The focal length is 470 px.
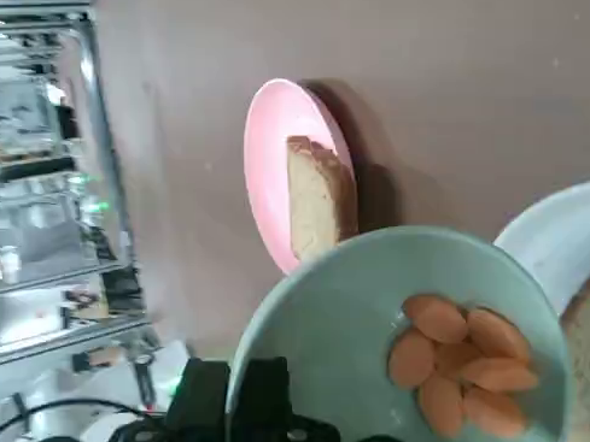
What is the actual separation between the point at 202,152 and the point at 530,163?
593 millimetres

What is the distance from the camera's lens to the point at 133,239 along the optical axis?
6.017 ft

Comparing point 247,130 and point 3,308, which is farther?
point 3,308

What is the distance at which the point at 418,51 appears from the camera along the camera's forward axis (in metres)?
0.309

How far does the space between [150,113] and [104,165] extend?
1.334 meters

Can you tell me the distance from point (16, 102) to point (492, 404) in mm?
4886

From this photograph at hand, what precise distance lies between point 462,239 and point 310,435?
0.082 metres

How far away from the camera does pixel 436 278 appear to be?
167 mm

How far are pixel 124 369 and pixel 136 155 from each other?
1.960ft

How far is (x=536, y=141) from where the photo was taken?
250 mm

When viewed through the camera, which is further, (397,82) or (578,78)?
(397,82)

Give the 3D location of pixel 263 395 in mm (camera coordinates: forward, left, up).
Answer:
(119, 8, -46)

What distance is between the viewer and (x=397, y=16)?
31.9 cm

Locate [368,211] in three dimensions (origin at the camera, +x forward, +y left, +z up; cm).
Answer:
(39.2, -6.0, 0.8)

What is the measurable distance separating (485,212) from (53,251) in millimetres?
4119

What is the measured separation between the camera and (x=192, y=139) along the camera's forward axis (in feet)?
2.616

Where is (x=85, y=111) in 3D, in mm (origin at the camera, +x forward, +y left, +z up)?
(2438, 1122, 586)

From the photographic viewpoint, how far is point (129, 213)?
68.17 inches

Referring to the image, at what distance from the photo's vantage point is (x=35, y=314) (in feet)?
13.448

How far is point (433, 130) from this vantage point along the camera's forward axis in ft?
1.020

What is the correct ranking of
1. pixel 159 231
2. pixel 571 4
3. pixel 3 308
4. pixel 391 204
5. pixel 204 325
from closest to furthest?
pixel 571 4
pixel 391 204
pixel 204 325
pixel 159 231
pixel 3 308

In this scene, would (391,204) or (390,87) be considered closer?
(390,87)

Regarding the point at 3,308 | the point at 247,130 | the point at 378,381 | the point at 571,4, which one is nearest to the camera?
the point at 378,381
